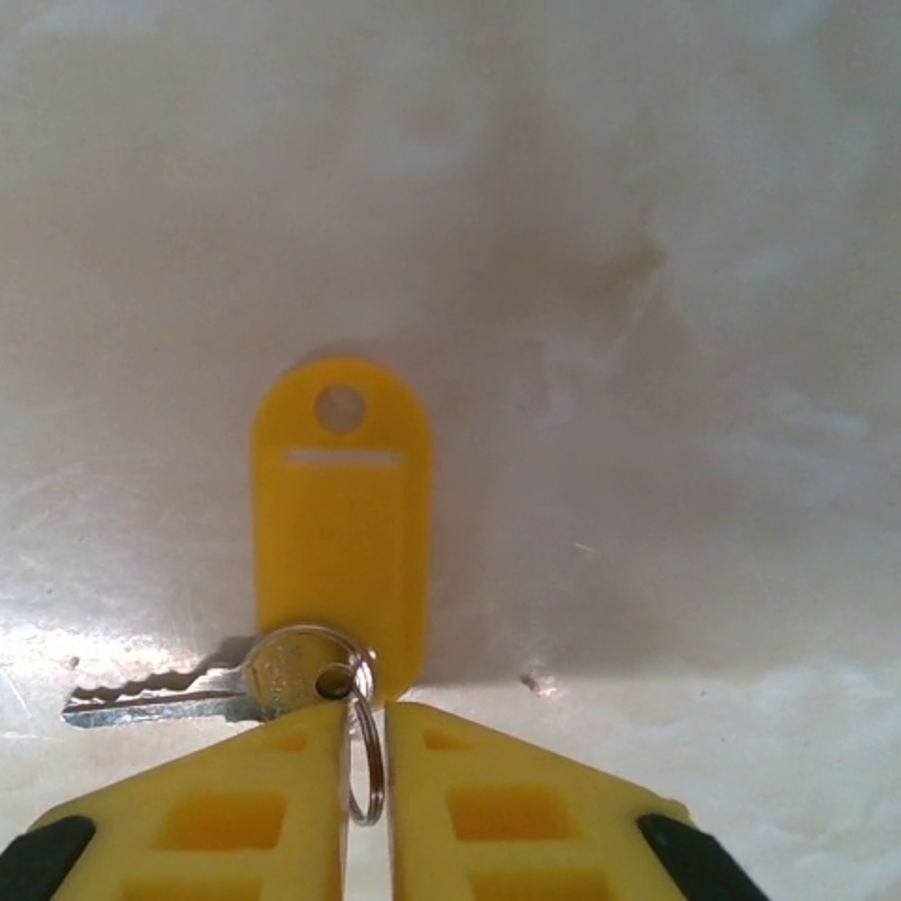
When the wrist drifts left in the image from above the small silver metal key at pixel (169, 701), is it going toward or away from the long yellow plastic tag at pixel (338, 505)?
away from
If the small silver metal key at pixel (169, 701) were pushed a little toward the right edge of the frame, would it get farther from the centre?
no
